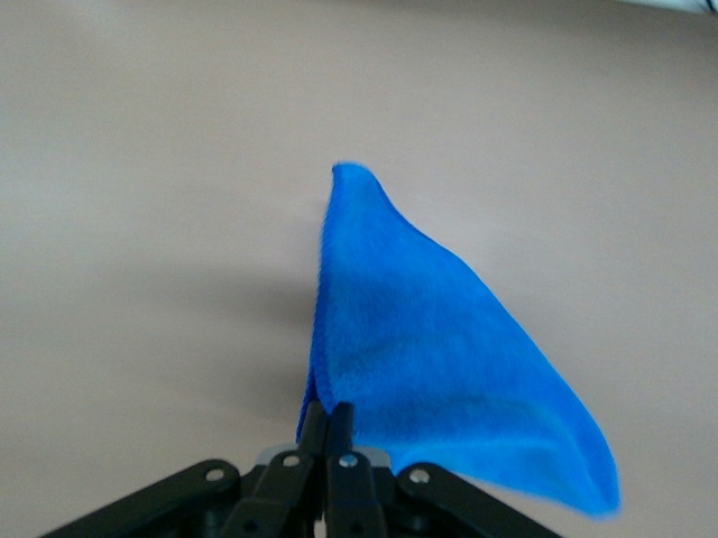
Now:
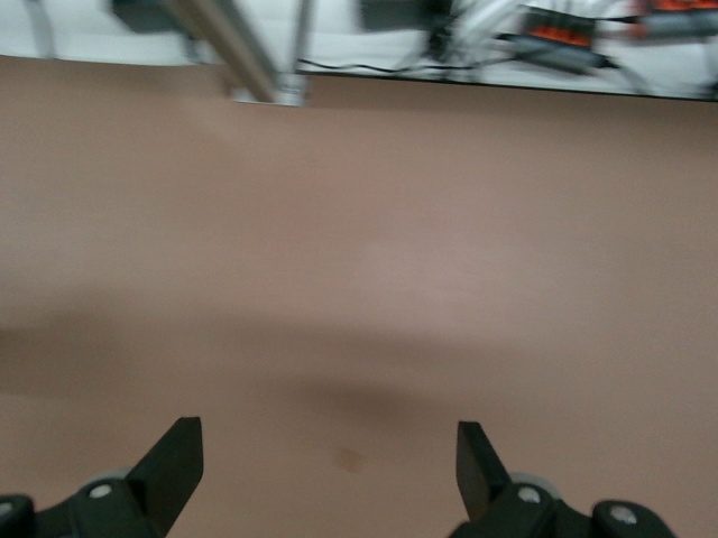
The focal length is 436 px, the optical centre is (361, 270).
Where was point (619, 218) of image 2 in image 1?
[643, 183]
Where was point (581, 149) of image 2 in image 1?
[598, 78]
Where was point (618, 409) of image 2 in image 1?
[617, 454]
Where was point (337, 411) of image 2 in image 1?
[220, 446]
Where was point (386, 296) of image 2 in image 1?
[300, 280]
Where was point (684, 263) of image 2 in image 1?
out of view
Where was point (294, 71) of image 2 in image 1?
out of view
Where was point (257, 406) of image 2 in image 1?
[102, 434]
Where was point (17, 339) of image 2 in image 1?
out of view
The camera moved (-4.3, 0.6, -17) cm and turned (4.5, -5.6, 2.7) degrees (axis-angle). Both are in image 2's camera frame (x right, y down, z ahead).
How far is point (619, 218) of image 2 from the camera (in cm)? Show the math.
In image 1: (643, 183)
Lens distortion: small
Corrected for the turn = (643, 183) rotated by (-4.5, 5.6, -2.7) degrees = (699, 198)
Shift in x = 699 − 619 = 80 px
Pixels from centre = 699 − 361 = 338 px
Depth = (focal length × move right − pixels from centre × move ahead) ÷ shift = (436 × (-4.3) − 338 × (-17)) ÷ 80 = (-1874.8 − (-5746)) ÷ 80 = 3871.2 ÷ 80 = 48.4 cm
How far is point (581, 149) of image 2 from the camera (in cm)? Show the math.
In image 1: (598, 78)
Lens distortion: small
Corrected for the turn = (598, 78) rotated by (-4.5, 5.6, -2.7) degrees = (638, 96)
Shift in x = 638 − 581 = 57 px
Pixels from centre = 638 − 361 = 277 px
Depth = (focal length × move right − pixels from centre × move ahead) ÷ shift = (436 × (-4.3) − 277 × (-17)) ÷ 57 = (-1874.8 − (-4709)) ÷ 57 = 2834.2 ÷ 57 = 49.7 cm
